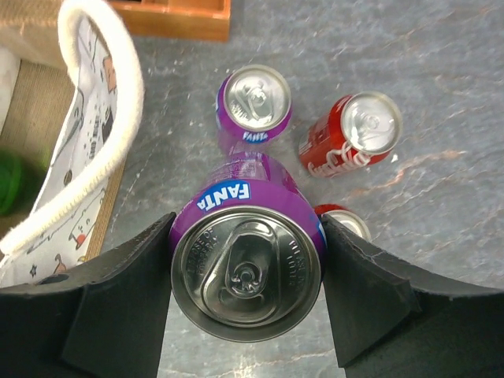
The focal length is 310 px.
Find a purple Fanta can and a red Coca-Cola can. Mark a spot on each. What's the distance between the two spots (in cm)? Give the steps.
Purple Fanta can: pixel (254, 98), depth ~ 24.5 cm
Red Coca-Cola can: pixel (354, 137), depth ~ 25.1 cm
Difference across the image ~ 8.7 cm
Depth difference = 25.1 - 24.5 = 0.6 cm
Total distance = sqrt(difference across the image**2 + depth difference**2) = sqrt(8.7**2 + 0.6**2) = 8.7 cm
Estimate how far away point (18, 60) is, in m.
0.319
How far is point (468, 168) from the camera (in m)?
0.389
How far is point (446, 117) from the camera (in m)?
0.392
